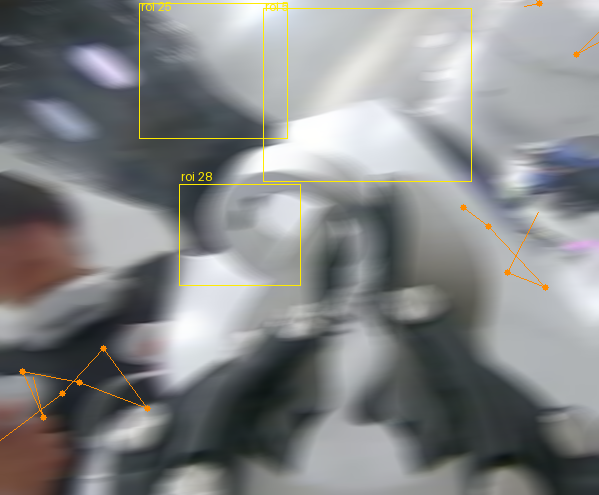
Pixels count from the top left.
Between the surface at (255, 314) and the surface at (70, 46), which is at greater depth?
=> The surface at (70, 46).
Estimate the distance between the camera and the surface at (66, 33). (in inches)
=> 12.5 inches.
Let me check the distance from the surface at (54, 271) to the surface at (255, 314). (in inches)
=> 32.1 inches.
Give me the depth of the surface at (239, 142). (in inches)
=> 14.8 inches.
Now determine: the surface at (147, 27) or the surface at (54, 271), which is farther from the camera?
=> The surface at (54, 271).
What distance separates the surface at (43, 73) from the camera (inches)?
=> 12.7 inches.
